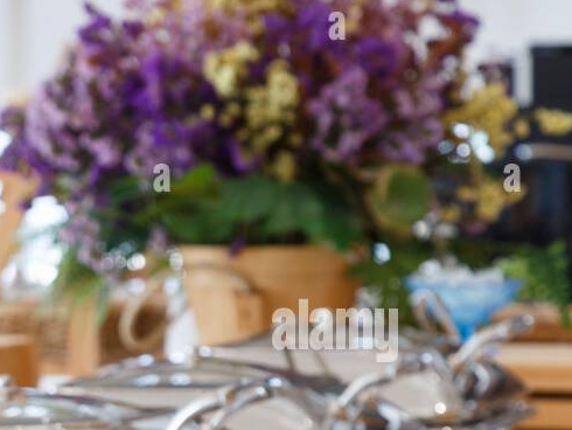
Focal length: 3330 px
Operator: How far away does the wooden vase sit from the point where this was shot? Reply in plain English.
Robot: It's 4.10 meters away.
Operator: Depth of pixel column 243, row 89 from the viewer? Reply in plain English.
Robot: 3.89 meters.
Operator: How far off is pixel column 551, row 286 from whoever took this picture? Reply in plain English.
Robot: Approximately 4.65 meters.
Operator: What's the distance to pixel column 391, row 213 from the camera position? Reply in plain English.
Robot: About 3.98 meters from the camera.
